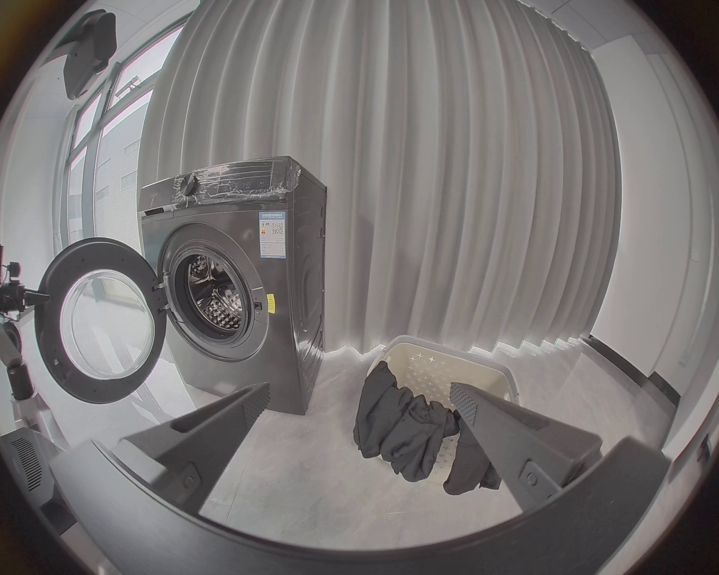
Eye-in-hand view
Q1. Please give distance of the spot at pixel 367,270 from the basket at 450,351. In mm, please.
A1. 492 millimetres

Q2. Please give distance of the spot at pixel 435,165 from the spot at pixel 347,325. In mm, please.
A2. 876 millimetres

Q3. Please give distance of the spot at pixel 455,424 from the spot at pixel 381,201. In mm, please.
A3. 791 millimetres

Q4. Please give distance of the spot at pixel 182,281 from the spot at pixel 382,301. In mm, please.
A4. 855 millimetres

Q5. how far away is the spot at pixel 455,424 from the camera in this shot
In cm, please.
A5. 32.5 centimetres

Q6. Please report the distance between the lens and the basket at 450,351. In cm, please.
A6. 55.3 centimetres

